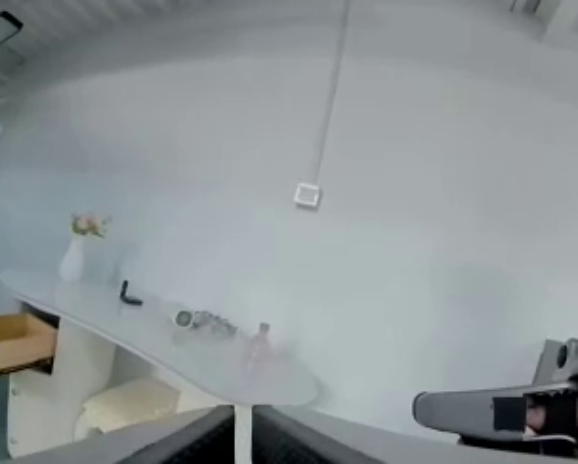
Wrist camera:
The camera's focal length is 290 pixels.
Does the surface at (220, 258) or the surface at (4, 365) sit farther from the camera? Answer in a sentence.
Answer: From the camera's viewpoint, the farther of the surface at (220, 258) and the surface at (4, 365) is the surface at (220, 258).
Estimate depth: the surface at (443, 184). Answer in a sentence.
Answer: The surface at (443, 184) sits 1061 mm from the camera.
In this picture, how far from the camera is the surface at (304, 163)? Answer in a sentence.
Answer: The surface at (304, 163) appears at a camera distance of 1185 mm.
